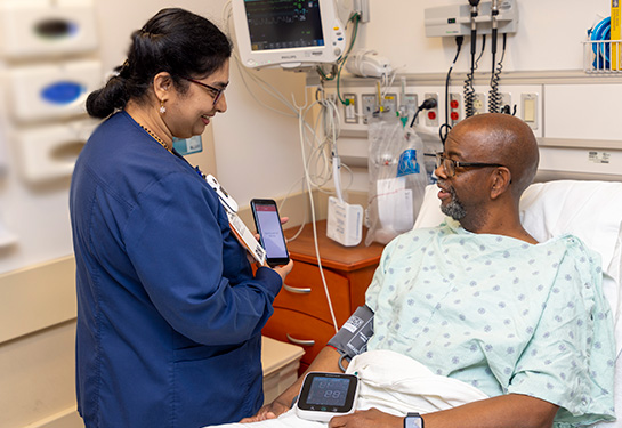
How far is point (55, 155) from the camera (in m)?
2.22
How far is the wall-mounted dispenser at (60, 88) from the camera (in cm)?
219.1
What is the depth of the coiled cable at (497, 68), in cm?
240.6
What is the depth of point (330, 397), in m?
1.63
